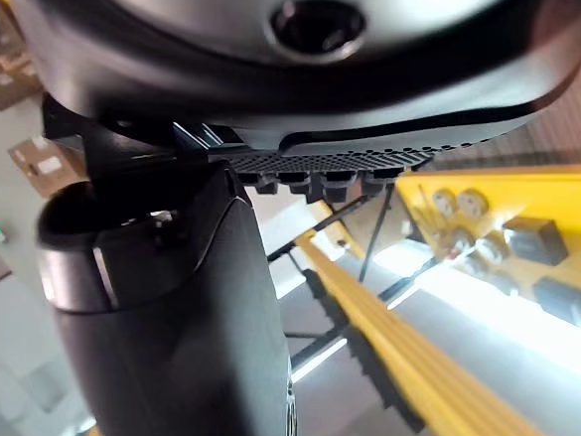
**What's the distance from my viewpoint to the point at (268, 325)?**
0.088 m or so.

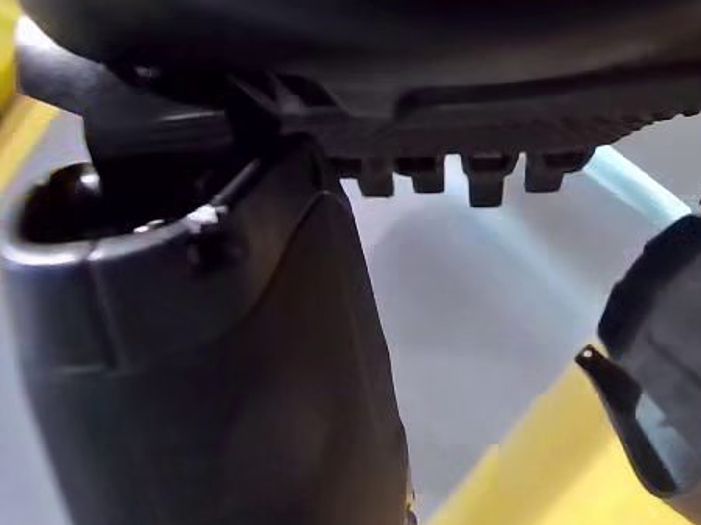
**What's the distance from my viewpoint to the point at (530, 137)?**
0.074 m or so.

